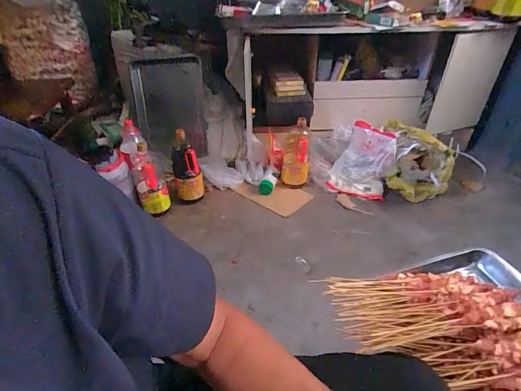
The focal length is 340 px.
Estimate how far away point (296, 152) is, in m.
1.342
